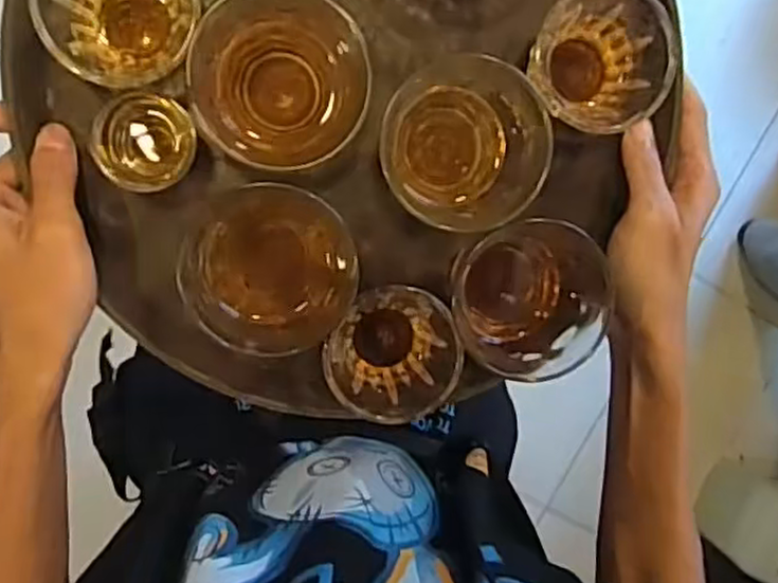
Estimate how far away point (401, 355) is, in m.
0.37
